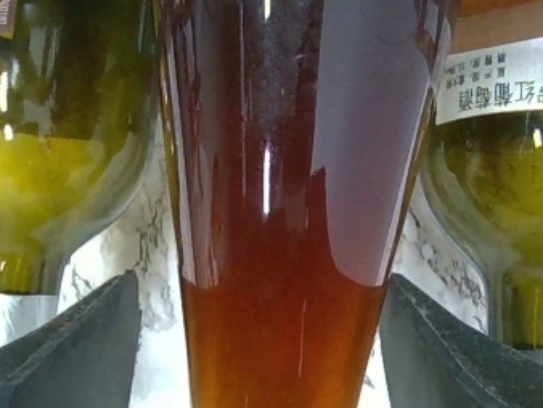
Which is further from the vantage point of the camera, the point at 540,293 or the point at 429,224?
the point at 429,224

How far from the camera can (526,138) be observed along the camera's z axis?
0.157 meters

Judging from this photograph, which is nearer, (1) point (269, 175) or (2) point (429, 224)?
(1) point (269, 175)

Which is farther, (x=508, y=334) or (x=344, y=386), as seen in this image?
(x=508, y=334)

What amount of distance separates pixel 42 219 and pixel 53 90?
0.034 meters

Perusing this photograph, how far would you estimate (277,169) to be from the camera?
10.7 centimetres

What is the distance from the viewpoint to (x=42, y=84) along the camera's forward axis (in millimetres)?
160

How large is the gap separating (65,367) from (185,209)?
0.035 m

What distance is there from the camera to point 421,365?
97 millimetres

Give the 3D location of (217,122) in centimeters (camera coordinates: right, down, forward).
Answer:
(-0.9, -1.4, 10.8)

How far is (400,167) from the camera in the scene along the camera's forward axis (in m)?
0.114

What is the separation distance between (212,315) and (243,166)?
0.029 metres

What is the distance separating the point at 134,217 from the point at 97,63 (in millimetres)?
108

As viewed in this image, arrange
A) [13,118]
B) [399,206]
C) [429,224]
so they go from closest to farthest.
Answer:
[399,206] → [13,118] → [429,224]

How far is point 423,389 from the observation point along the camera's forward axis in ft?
0.309

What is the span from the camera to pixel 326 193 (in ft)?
0.353

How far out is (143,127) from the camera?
0.181m

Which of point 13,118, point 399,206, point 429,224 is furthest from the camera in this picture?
point 429,224

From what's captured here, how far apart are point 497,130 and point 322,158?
2.90 inches

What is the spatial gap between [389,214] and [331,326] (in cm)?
2.3

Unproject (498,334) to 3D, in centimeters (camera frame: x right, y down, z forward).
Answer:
(6.3, 3.6, 17.3)

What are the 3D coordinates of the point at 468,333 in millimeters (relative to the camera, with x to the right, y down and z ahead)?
(32, 21, 102)

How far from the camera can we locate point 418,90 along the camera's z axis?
4.39 inches
